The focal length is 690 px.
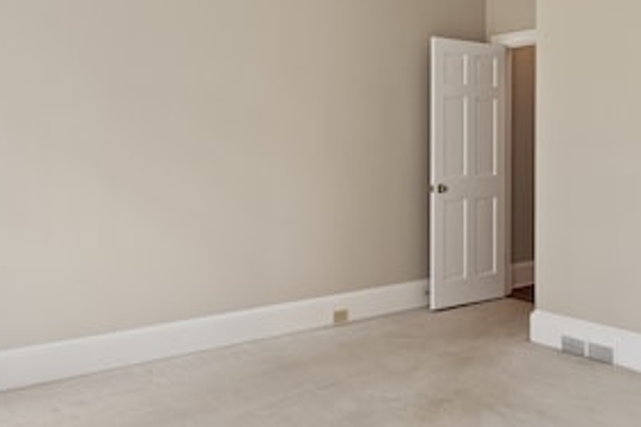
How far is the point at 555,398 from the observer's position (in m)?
3.52

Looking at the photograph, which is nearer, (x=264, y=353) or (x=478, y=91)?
(x=264, y=353)

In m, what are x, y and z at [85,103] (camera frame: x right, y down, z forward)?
(-1.30, -0.63, 3.90)

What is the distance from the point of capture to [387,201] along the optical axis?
522cm

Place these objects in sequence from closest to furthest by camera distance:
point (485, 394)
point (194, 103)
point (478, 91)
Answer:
point (485, 394) < point (194, 103) < point (478, 91)

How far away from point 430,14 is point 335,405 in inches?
125

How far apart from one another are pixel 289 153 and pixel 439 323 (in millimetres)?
1621

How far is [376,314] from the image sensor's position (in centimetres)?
517

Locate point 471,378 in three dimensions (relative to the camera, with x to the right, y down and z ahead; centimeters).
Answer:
(85, 90, 384)

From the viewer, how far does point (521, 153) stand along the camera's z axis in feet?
20.8

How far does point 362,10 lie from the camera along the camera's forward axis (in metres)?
4.94

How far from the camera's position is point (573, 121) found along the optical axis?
13.7ft

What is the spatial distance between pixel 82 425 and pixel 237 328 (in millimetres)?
1373

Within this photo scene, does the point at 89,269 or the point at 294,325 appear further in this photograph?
the point at 294,325

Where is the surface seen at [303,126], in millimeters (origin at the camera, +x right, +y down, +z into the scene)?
(-107, -621, 4766)

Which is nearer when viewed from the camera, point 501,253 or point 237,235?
point 237,235

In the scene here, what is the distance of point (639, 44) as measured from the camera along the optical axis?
375cm

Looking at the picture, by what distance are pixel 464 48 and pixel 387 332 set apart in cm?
226

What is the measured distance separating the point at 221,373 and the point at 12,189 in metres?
1.50

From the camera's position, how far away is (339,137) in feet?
16.2

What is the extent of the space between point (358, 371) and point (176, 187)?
1547 mm

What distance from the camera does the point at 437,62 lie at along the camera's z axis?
5.10 m

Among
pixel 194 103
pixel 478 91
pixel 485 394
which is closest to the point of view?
pixel 485 394
